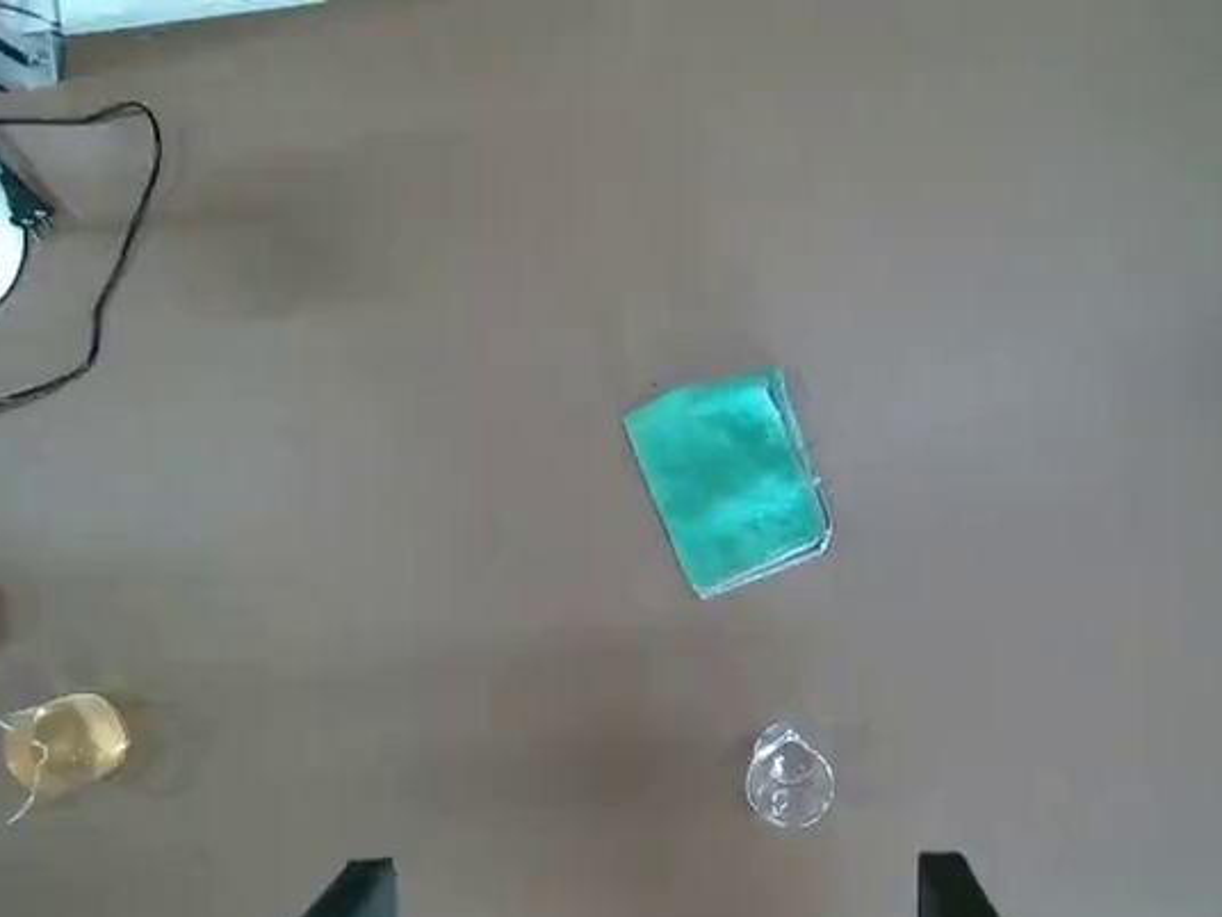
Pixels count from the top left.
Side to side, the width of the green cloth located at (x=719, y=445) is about 115 millimeters.
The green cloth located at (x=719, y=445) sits 636 millimeters from the camera.
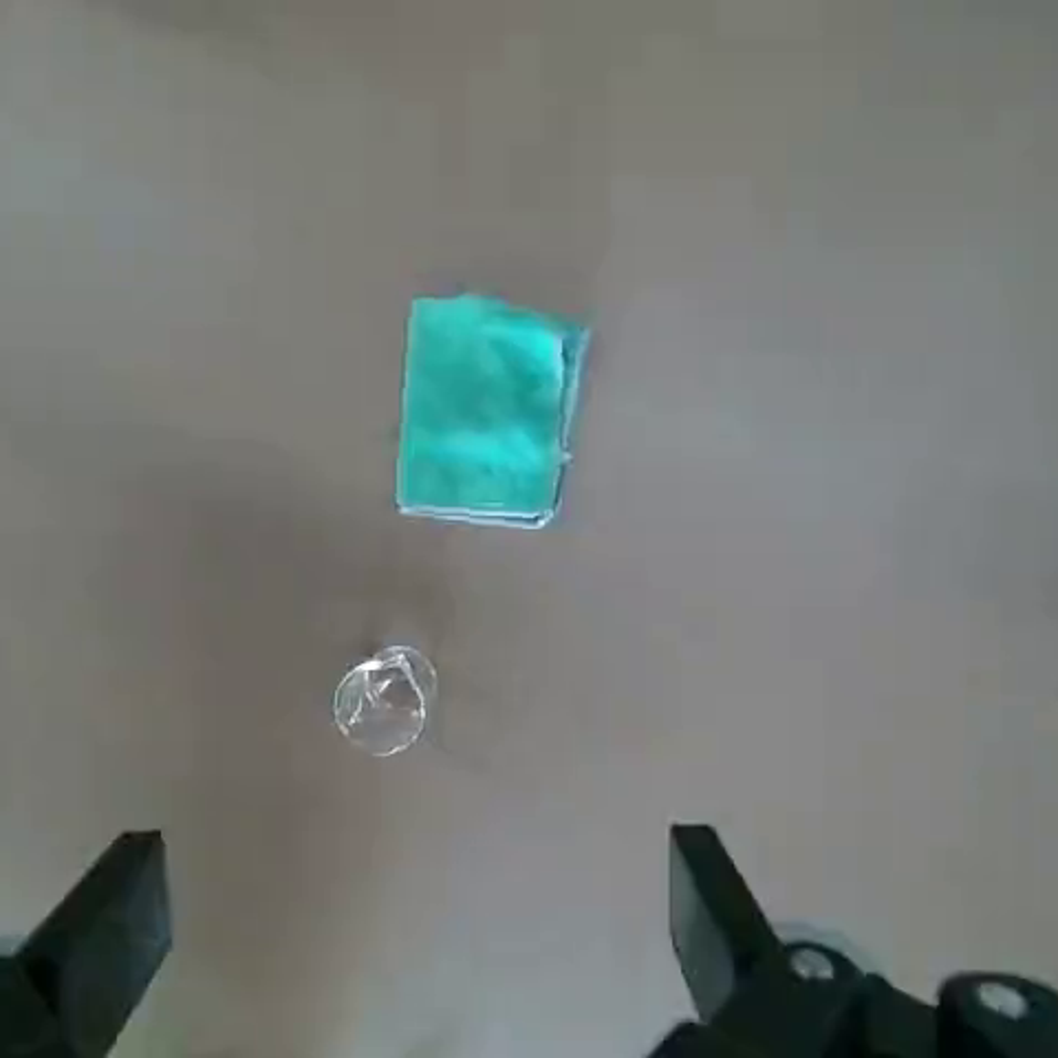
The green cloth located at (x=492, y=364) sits 565 millimeters from the camera.
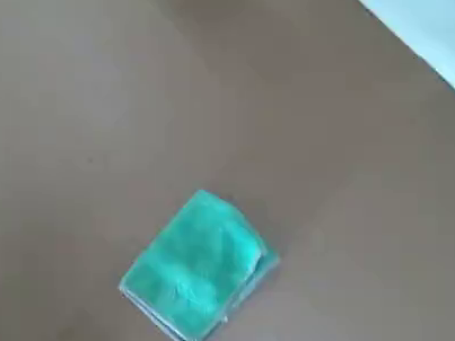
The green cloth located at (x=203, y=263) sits 472 millimeters from the camera.
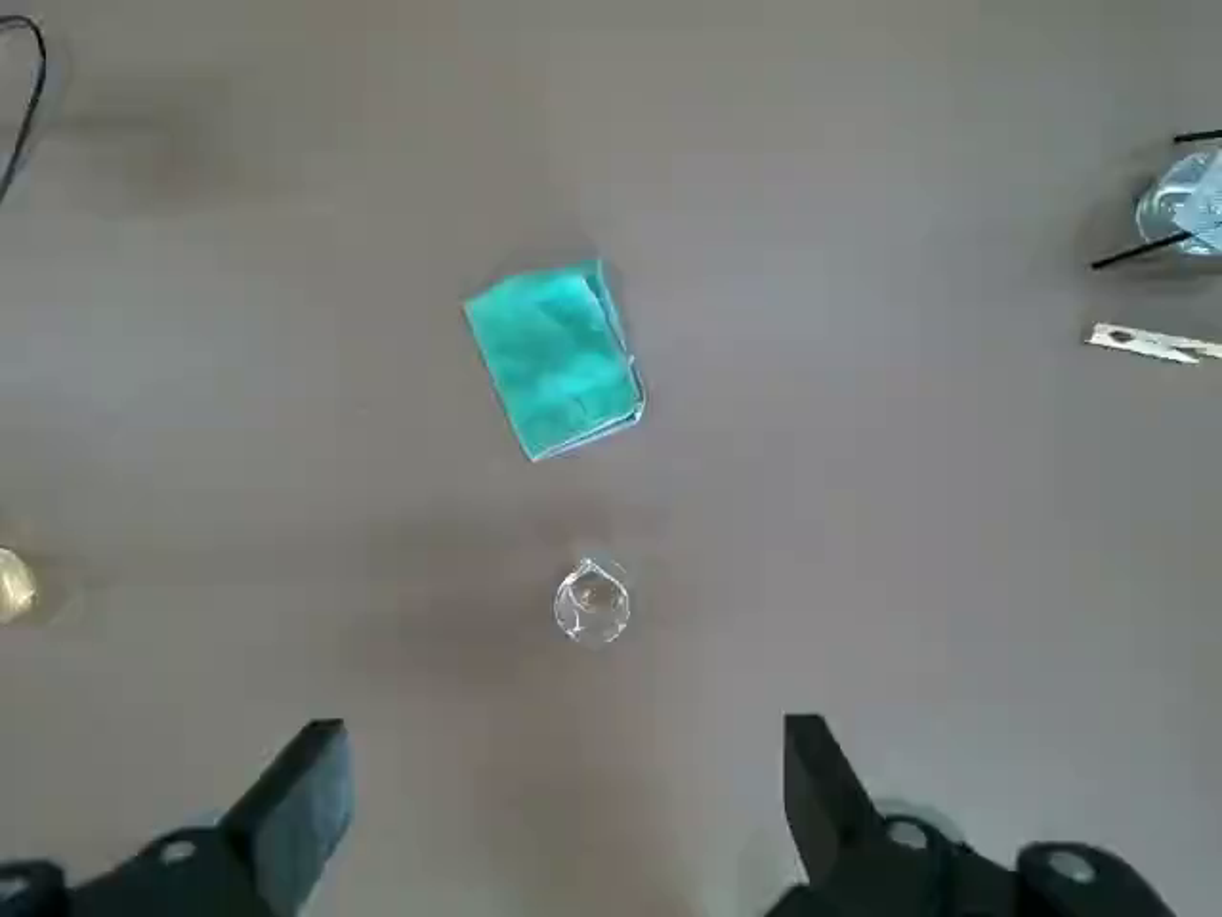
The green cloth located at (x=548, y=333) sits 612 millimeters from the camera.
